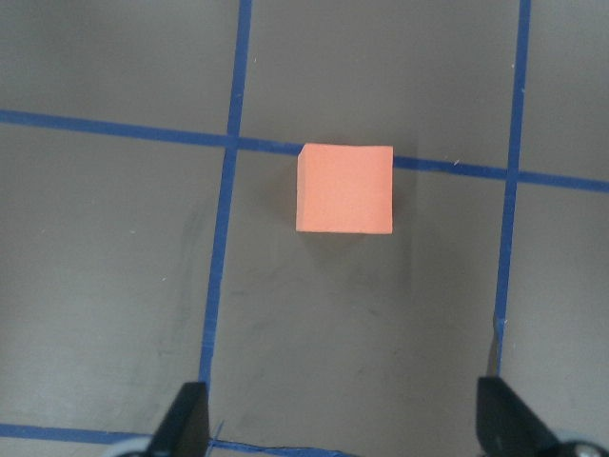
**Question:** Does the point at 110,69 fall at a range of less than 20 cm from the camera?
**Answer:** No.

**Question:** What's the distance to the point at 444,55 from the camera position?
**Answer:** Roughly 36.7 cm.

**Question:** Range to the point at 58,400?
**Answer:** Roughly 33.8 cm.

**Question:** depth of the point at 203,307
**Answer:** Roughly 34.8 cm.

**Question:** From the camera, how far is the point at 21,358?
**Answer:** Roughly 33.6 cm.

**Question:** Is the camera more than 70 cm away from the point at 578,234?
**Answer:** No.

